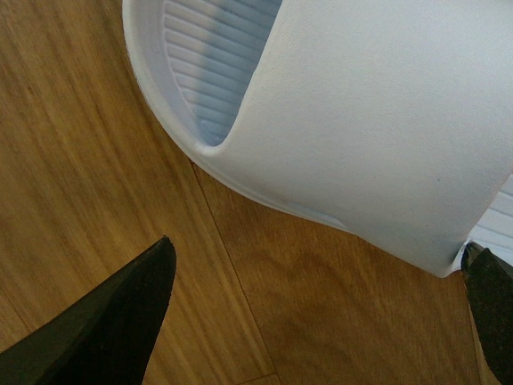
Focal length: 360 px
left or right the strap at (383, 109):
Right.
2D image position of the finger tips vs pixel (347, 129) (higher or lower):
Lower.
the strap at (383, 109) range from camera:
3 inches.
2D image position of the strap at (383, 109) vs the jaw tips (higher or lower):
Higher.
